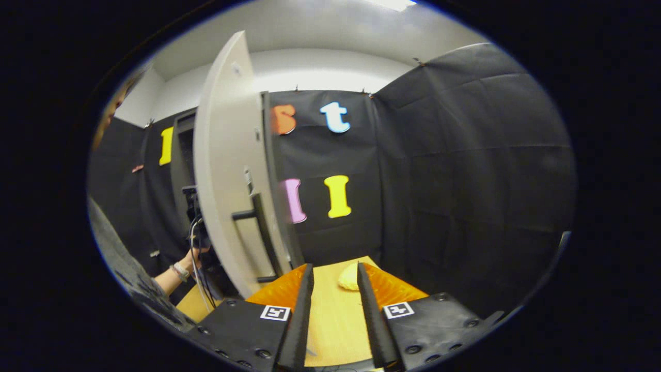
The point at (x=309, y=141) is how far from the camera? In centimeters, please. Spell it out.
Answer:
ninety-seven centimetres
The point at (x=313, y=199) is how far from the camera? In centimeters, please. Spell it out.
Answer:
ninety-nine centimetres
The open cabinet door at pixel (x=227, y=170) is how far from the camera? In centimeters, please. Spell it out.
Answer:
sixteen centimetres
